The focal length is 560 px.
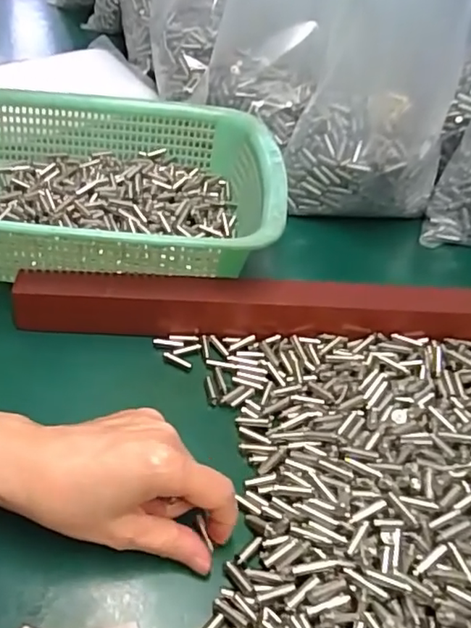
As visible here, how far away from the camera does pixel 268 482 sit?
0.331 meters

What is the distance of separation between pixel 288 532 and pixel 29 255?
0.244 meters

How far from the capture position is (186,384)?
385 millimetres

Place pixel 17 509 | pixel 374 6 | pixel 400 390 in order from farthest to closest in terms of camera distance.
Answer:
pixel 374 6, pixel 400 390, pixel 17 509

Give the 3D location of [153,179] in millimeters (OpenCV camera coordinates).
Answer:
(-73, -116, 480)

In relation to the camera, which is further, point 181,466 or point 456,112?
point 456,112

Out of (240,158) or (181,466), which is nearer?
(181,466)

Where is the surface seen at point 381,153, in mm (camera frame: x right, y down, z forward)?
(116, -131, 482)

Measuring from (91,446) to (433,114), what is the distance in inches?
15.59

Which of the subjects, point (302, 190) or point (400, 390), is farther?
point (302, 190)

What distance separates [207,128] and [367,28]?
0.502 feet

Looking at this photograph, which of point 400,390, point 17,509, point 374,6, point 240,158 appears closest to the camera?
point 17,509

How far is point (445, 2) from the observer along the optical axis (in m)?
0.448

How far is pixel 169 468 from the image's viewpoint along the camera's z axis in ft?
0.863

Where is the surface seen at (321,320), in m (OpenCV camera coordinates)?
(0.058, 0.005, 0.413)

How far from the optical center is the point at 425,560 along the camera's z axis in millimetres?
295

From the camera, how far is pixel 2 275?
15.41 inches

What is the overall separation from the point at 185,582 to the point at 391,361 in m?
0.203

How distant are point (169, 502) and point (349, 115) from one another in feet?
1.218

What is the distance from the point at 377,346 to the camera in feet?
1.352

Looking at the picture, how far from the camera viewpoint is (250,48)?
0.603 m

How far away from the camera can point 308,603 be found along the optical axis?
27.0cm

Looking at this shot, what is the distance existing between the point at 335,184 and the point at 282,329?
163 millimetres
